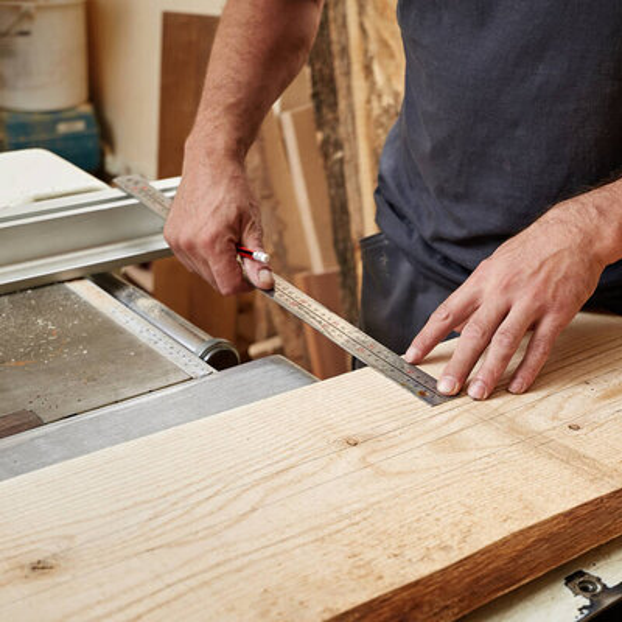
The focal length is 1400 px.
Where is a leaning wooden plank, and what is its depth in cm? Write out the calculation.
Pixel: (310, 185)
Endpoints: (296, 109), (325, 271)
Size in pixels = √((325 − 296)² + (271 − 109)²) = 165 px
Actual size ≈ 26.3 cm
Depth = focal length × actual size ÷ size in pixels = 1400 × 26.3 ÷ 165 = 223.2 cm
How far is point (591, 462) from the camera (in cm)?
122.6
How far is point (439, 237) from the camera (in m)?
1.474
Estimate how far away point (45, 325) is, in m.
1.415
